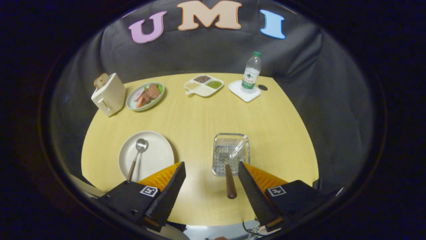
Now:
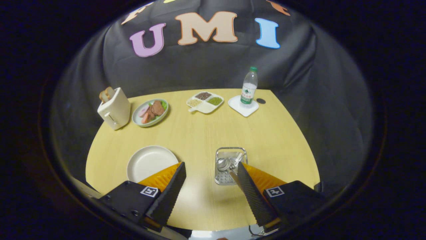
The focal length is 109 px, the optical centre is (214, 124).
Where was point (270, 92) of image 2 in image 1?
[272, 80]
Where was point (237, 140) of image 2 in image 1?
[237, 126]
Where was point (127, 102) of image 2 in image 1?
[122, 87]
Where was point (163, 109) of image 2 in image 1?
[159, 92]
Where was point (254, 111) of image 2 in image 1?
[256, 97]
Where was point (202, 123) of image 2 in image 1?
[199, 107]
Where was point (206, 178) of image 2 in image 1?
[202, 167]
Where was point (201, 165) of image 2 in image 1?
[198, 152]
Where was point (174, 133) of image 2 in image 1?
[169, 117]
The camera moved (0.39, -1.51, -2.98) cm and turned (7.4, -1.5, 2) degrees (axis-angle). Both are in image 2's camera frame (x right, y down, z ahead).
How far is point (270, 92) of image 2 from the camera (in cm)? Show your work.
Same point in image 1: (272, 80)
Lens distortion: too large to triangulate
Depth ≈ 63.2 cm
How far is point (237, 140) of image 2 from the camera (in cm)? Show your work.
Same point in image 1: (237, 126)
Lens distortion: small
With the camera's turn undone = (237, 126) rotated by (-7.4, 1.5, -2) degrees = (241, 139)
Parallax in x = 241 − 237 = 4 px, too small to triangulate
Depth ≈ 39.9 cm
